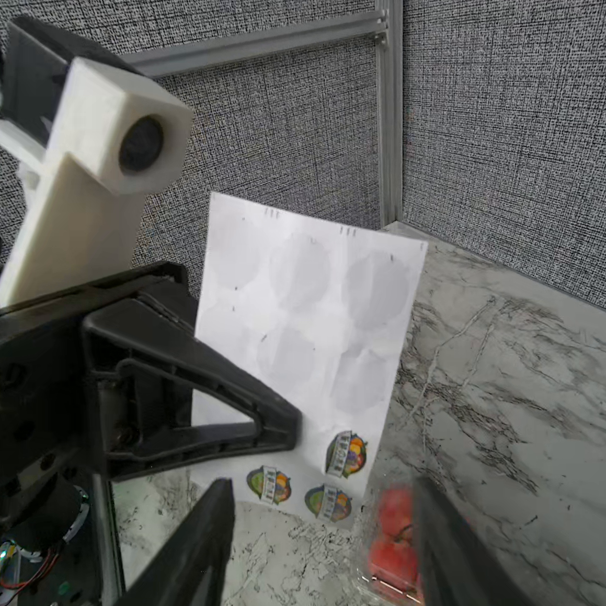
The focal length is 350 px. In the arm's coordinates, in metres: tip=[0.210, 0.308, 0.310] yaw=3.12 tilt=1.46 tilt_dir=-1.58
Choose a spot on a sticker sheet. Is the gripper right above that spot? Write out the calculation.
Sticker sheet: pixel (307, 311)
Going straight down, the gripper lands: below the image
Offset right in the image ~ -0.003 m
Offset up in the image ~ 0.046 m
Image right, in the arm's axes = (cos(yaw), sin(yaw)) = (cos(3.12), sin(3.12)) = (-1.000, 0.022)
Image up, in the arm's axes = (-sin(yaw), cos(yaw)) = (-0.022, -1.000)
Move = offset right * image right + offset up * image up = -0.003 * (-1.000, 0.022) + 0.046 * (-0.022, -1.000) = (0.002, -0.046) m
New position = tip + move = (0.210, 0.308) + (0.002, -0.046) = (0.212, 0.262) m
Distance to move = sqrt(0.002**2 + (-0.046)**2) = 0.046 m
Lined up (within 0.02 m)? 0.046 >= 0.02, so no
